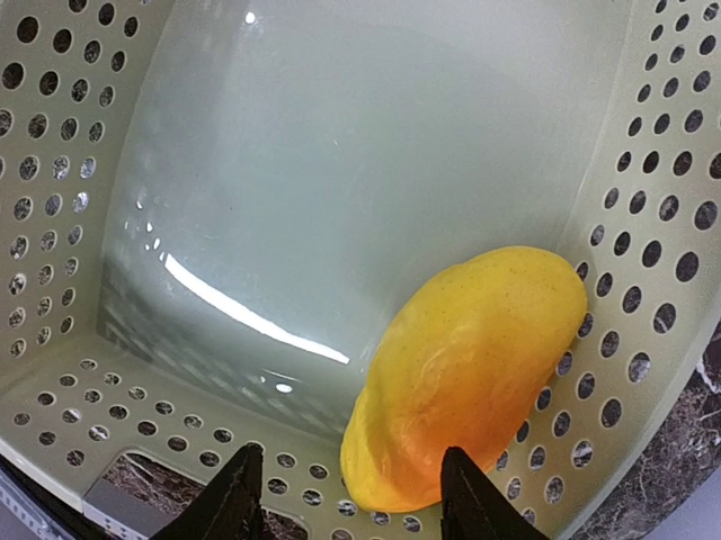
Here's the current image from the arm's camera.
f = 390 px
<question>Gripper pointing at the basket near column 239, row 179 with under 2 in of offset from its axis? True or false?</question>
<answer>false</answer>
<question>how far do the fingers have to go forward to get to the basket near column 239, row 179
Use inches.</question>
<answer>3.4 in</answer>
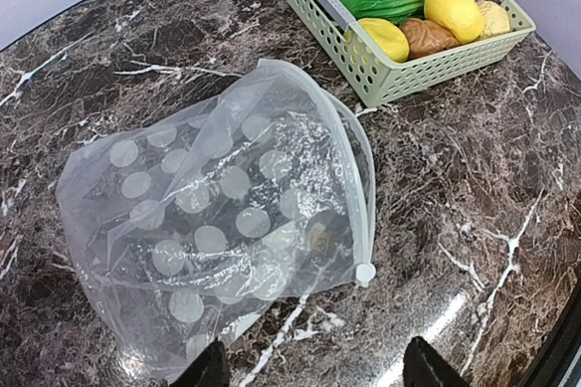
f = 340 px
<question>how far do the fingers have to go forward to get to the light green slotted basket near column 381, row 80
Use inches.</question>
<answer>10.0 in</answer>
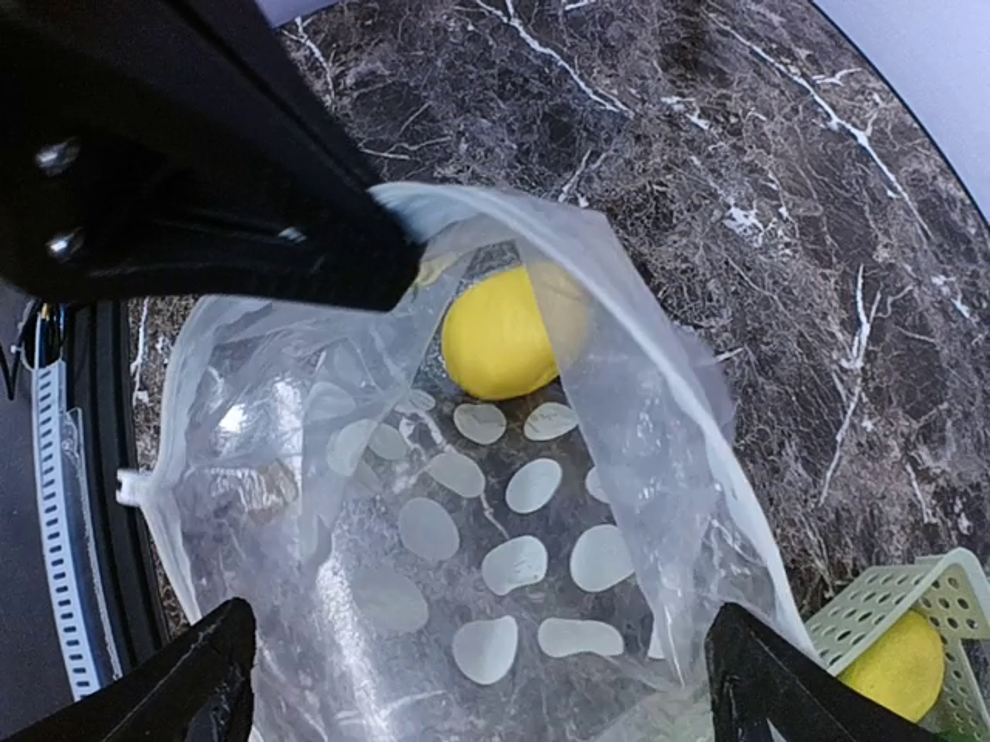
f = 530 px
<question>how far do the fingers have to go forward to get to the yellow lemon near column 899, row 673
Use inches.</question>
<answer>1.4 in</answer>
